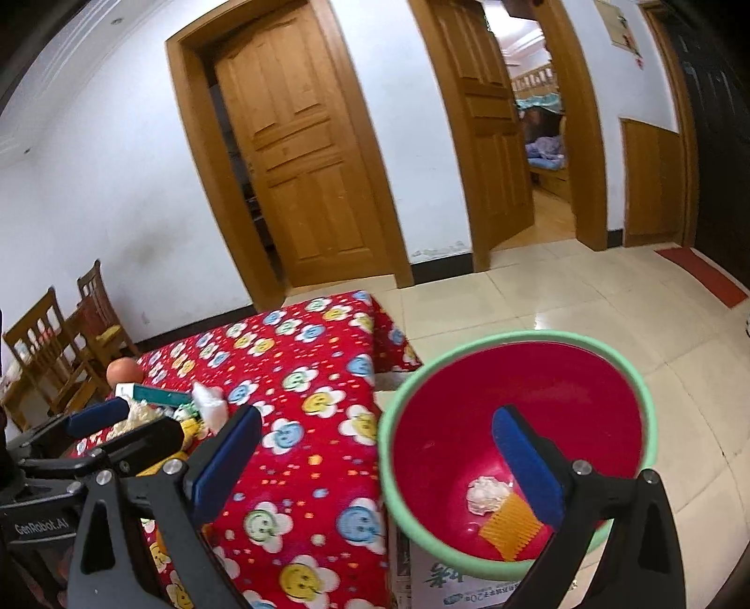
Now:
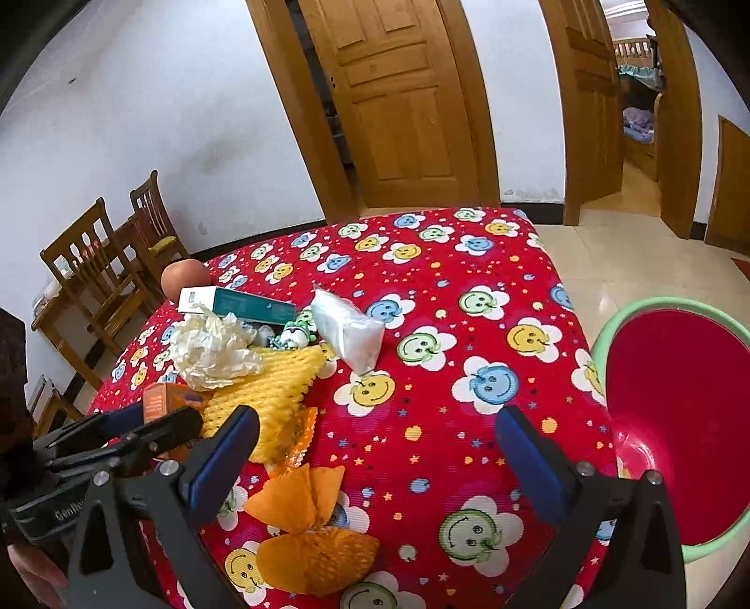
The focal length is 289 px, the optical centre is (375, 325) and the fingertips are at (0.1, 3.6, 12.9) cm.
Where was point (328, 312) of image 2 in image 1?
[199, 397]
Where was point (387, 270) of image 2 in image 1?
[248, 362]
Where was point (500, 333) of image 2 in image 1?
[300, 401]
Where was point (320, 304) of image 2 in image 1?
[196, 392]
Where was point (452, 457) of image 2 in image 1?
[255, 480]
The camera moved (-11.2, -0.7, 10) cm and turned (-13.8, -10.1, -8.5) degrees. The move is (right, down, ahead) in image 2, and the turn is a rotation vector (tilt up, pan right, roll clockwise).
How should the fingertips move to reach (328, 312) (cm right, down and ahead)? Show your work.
In image 1: (199, 397)
Lens distortion: too large to triangulate
Depth by eye ≈ 19.6 cm
Right of the camera = (x - centre x) · depth / focal length = (328 - 375) · 19.6 / 289 = -3.2 cm
Down from the camera = (y - centre y) · depth / focal length = (312 - 325) · 19.6 / 289 = -0.9 cm
From the fingertips = (right, down, depth) - fingertips = (-3.2, -0.9, 19.6) - (0.1, 3.6, 12.9) = (-3.3, -4.5, 6.7) cm
Between the fingers? no
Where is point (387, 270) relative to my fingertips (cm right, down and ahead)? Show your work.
In image 1: (248, 362)
Lens distortion: too large to triangulate
Depth by eye ≈ 27.1 cm
Right of the camera = (x - centre x) · depth / focal length = (387 - 375) · 27.1 / 289 = 1.1 cm
Down from the camera = (y - centre y) · depth / focal length = (270 - 325) · 27.1 / 289 = -5.2 cm
From the fingertips = (right, down, depth) - fingertips = (1.1, -5.2, 27.1) - (0.1, 3.6, 12.9) = (1.0, -8.8, 14.2) cm
Between the fingers? no
